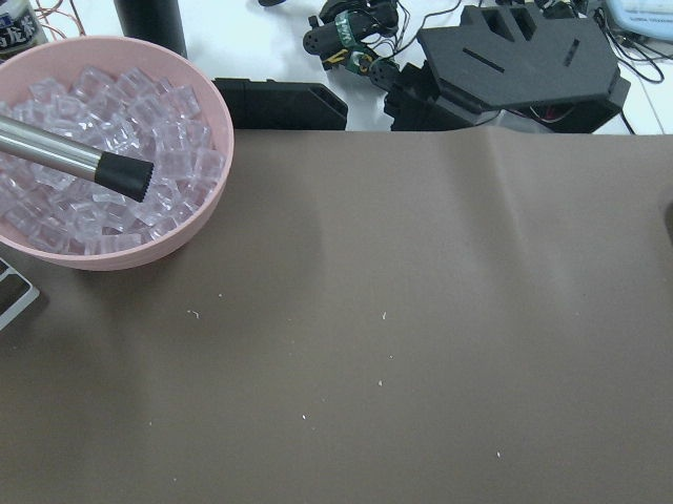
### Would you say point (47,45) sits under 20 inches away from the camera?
Yes.

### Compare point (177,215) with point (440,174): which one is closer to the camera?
Point (177,215).

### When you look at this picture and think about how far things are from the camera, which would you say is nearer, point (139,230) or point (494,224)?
Point (139,230).

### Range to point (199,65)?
25.5 inches.

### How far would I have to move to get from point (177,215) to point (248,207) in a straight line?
3.3 inches.

